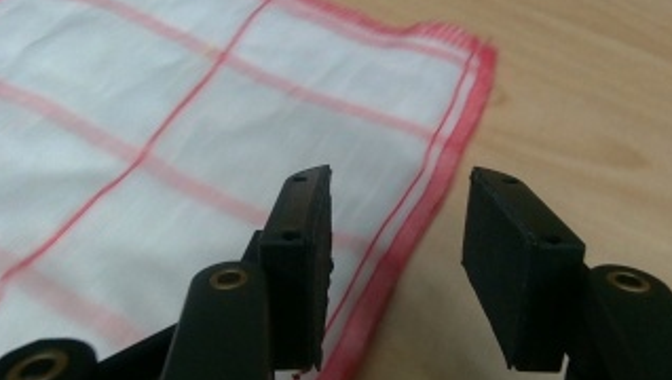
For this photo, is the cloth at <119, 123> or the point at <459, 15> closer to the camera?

The cloth at <119, 123>

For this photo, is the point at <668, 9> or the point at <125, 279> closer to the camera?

The point at <125, 279>

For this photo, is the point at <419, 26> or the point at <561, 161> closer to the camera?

The point at <561, 161>

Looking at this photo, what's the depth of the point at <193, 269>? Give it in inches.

5 inches

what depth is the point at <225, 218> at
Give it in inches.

6 inches

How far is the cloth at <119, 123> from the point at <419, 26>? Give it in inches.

5 inches

